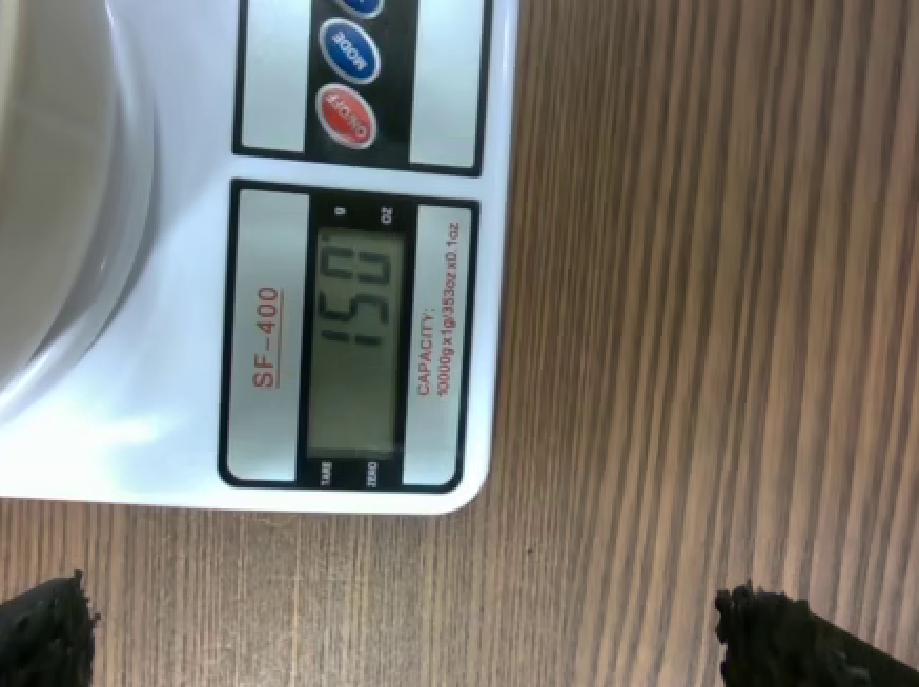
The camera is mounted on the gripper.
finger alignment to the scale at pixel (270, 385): left by 34 millimetres, up by 4 millimetres
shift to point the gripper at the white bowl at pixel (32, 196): left by 45 millimetres, up by 57 millimetres
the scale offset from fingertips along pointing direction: 66 millimetres
